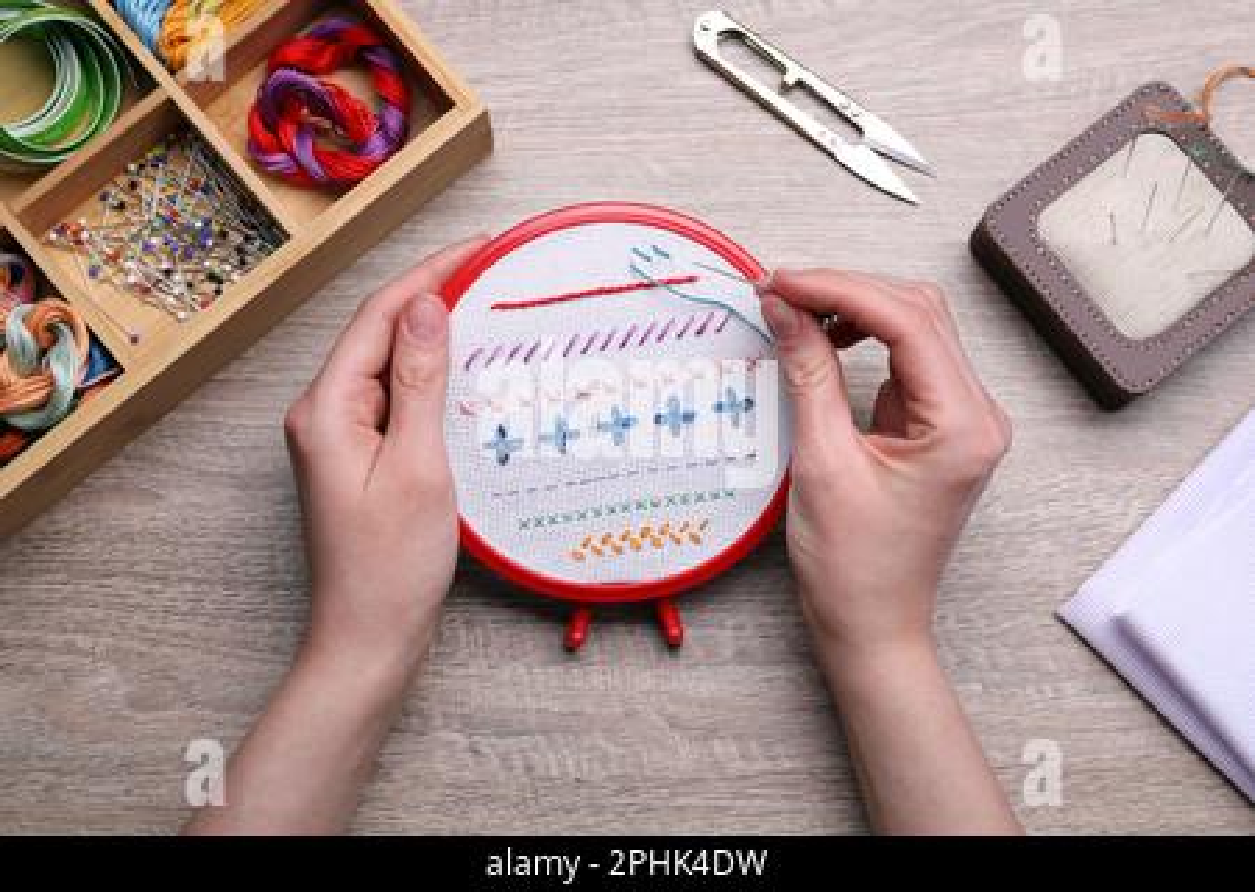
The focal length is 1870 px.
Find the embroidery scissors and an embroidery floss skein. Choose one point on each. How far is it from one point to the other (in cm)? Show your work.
Embroidery scissors: at (804, 121), depth ≈ 71.9 cm
Embroidery floss skein: at (327, 110), depth ≈ 70.2 cm
Difference across the image ≈ 18.1 cm
Depth difference = 71.9 − 70.2 = 1.7 cm
Distance = √(difference across the image² + depth difference²) = √(18.1² + 1.7²) = 18.2 cm
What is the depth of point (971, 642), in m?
0.70
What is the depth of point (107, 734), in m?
0.70
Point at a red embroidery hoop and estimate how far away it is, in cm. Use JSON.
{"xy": [617, 589], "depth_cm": 68.6}
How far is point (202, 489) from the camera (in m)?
0.71
